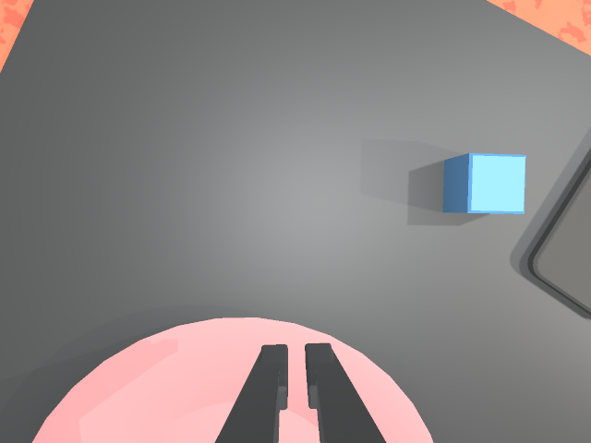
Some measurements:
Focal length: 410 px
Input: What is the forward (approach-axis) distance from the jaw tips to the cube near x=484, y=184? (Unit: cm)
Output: Approximately 8.3 cm
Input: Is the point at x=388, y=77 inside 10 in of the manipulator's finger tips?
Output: Yep
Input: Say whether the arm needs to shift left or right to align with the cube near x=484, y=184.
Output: Right
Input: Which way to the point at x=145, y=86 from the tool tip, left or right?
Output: Left
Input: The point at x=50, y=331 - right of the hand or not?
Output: Nope
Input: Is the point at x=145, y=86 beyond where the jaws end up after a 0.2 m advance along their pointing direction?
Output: Nope
